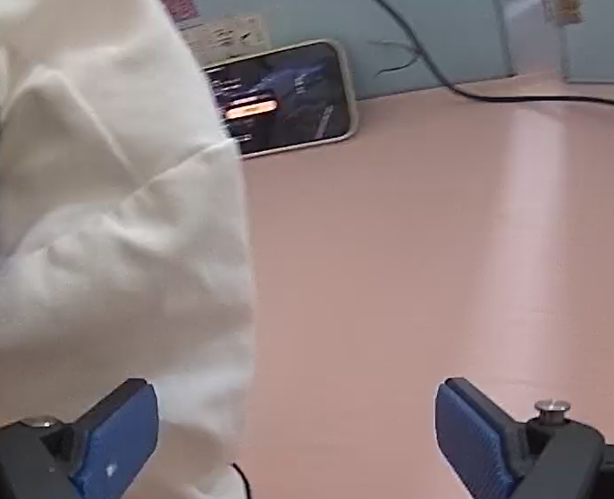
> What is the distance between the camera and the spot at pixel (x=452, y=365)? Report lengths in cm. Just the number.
31.3
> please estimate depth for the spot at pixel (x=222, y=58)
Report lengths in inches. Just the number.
19.0
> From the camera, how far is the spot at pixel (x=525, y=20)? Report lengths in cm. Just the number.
51.1
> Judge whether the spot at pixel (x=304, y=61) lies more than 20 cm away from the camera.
yes
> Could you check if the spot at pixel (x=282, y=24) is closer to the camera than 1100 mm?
yes
